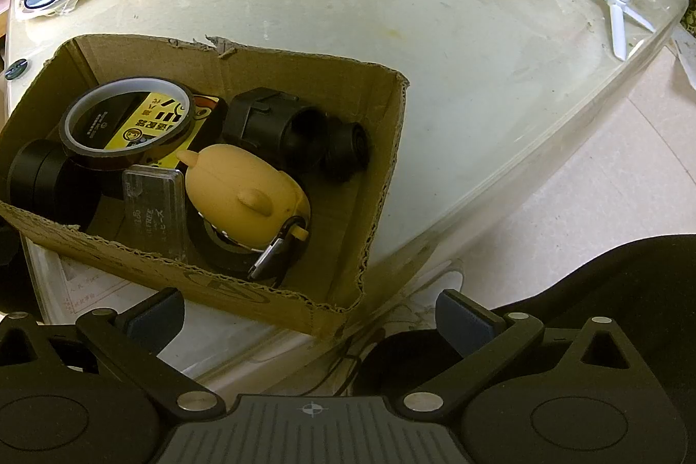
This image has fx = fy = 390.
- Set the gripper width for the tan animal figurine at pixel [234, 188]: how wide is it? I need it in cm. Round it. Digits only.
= 4
